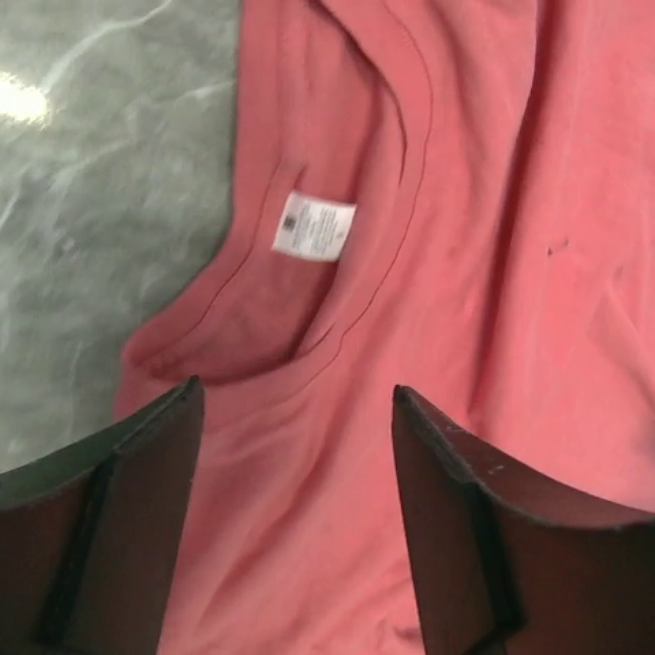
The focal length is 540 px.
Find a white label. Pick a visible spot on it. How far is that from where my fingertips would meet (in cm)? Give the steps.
Where the fingertips would meet: at (296, 394), depth ≈ 14.9 cm
White label: at (314, 225), depth ≈ 22.8 cm
Forward = object depth − fingertip depth = 22.8 − 14.9 = 7.9 cm
Right of the fingertips ≈ 0.5 cm
Down from the fingertips ≈ -6.2 cm
Total distance = √(forward² + right² + down²) = √(7.9² + 0.5² + (-6.2)²) = 10.1 cm
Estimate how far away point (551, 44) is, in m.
0.266
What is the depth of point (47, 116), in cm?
17.9
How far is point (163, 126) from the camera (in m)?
0.198
